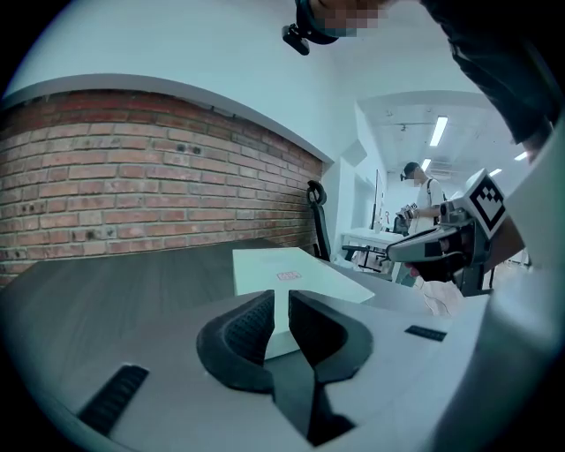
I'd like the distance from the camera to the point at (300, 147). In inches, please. 38.6 in
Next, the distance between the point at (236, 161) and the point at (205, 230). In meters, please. 0.391 m
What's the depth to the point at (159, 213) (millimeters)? 433 mm
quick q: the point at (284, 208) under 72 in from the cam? yes
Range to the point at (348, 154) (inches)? 44.0 in
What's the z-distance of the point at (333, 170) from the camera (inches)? 45.9 in
